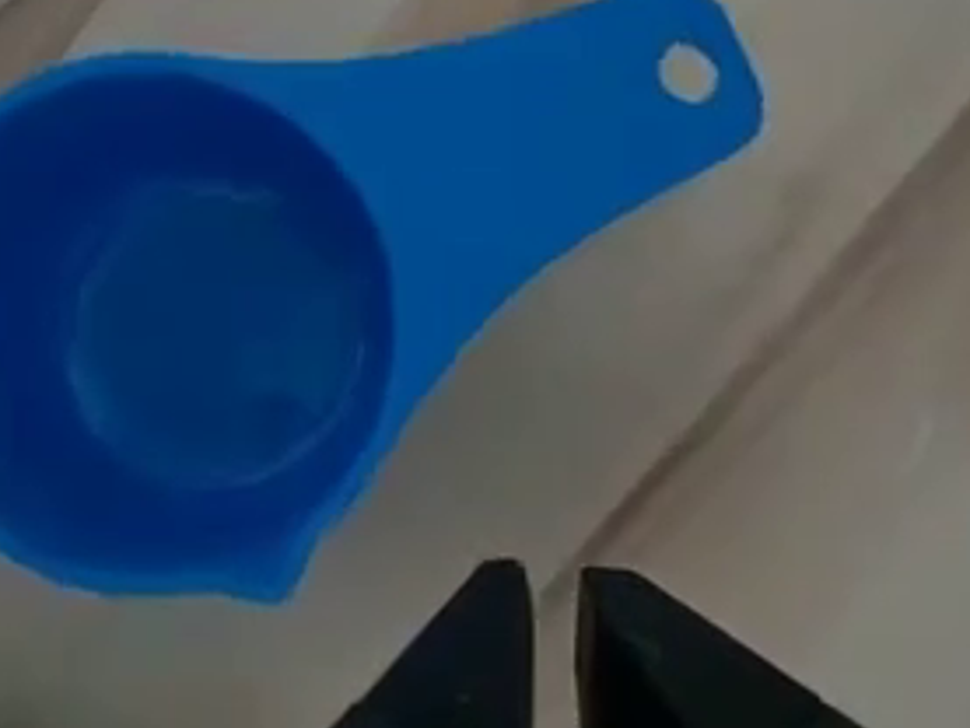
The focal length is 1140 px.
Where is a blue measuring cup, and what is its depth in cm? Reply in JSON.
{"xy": [218, 239], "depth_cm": 21.2}
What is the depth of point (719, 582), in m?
0.217
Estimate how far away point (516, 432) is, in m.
0.215
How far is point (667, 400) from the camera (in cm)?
21.4
